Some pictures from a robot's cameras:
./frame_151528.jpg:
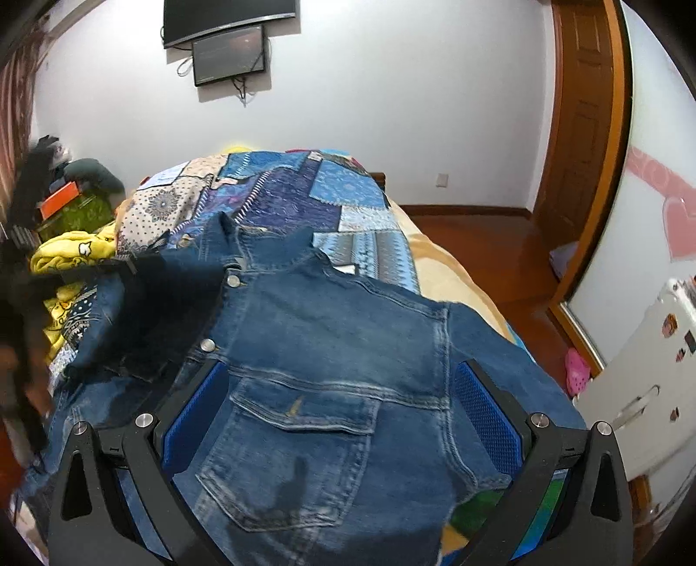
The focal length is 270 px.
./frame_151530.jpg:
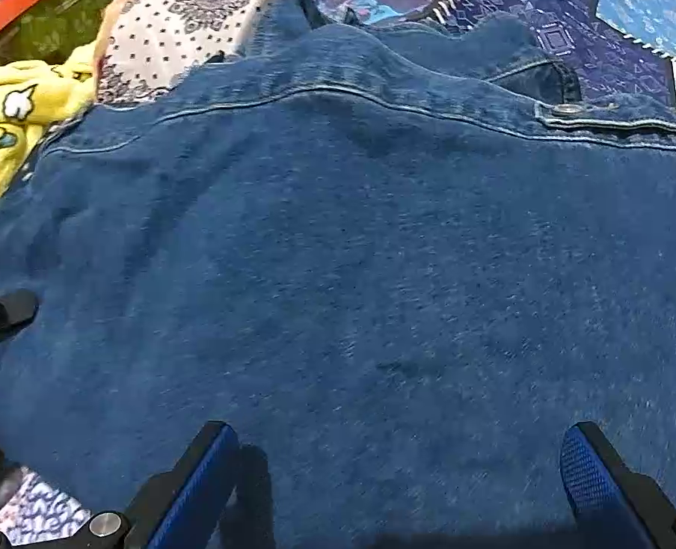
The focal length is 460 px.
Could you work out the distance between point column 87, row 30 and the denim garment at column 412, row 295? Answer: 163.5 centimetres
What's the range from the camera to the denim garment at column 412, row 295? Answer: 15.2 centimetres
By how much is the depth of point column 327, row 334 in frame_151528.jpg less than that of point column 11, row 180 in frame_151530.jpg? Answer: 8.2 centimetres
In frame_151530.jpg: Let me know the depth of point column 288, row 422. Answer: 13.9 centimetres
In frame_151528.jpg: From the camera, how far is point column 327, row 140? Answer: 134.0 centimetres
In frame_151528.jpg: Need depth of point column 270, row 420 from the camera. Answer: 20.2 centimetres
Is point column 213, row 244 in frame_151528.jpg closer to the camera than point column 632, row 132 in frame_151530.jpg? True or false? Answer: false
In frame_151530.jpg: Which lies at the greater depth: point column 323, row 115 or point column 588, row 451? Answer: point column 323, row 115
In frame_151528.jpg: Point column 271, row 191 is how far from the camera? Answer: 57.1 centimetres
